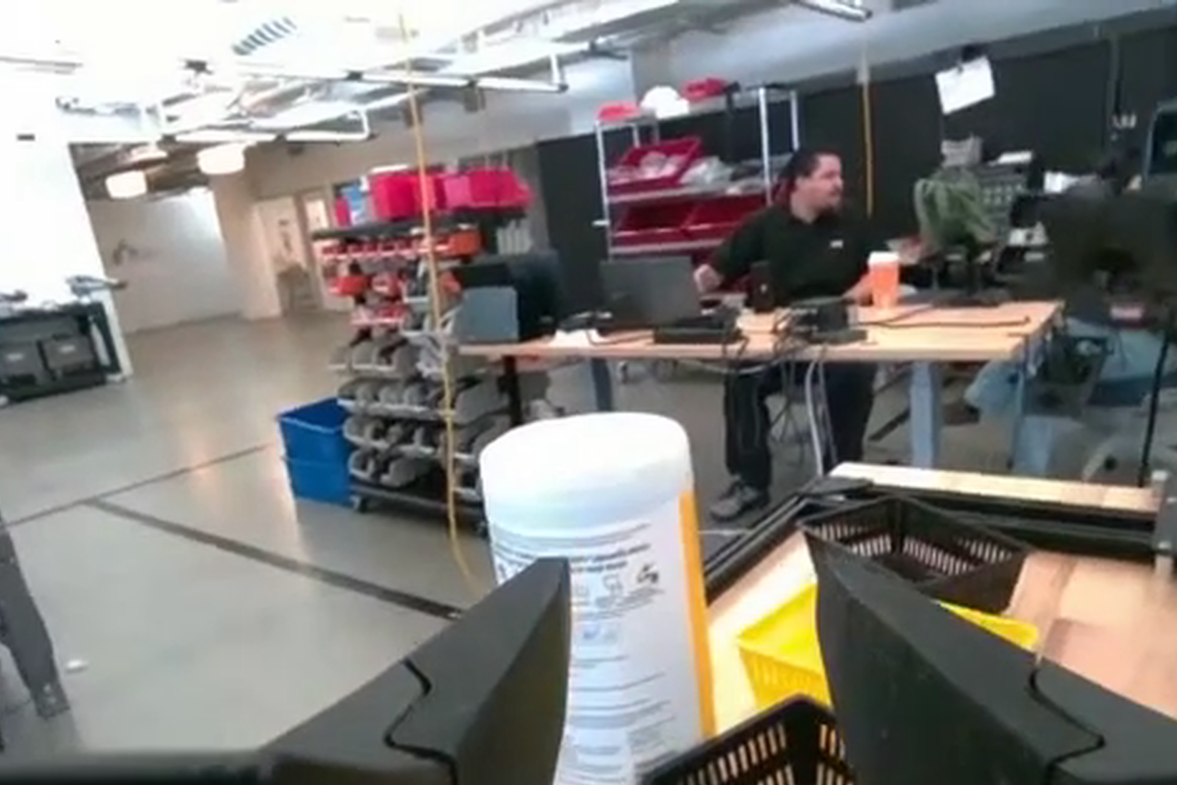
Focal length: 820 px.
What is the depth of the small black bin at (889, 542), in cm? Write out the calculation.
True span ~ 16.3 cm
Opposite edges: (828, 512), (1014, 584)
Span in pixels = sqrt((1014 - 828)**2 + (584 - 512)**2) = 199 px
Depth = focal length * true span / span in pixels = 820 * 16.3 / 199 = 67.2 cm
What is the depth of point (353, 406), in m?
3.48
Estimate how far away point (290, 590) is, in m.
2.88
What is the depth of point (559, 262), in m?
2.81
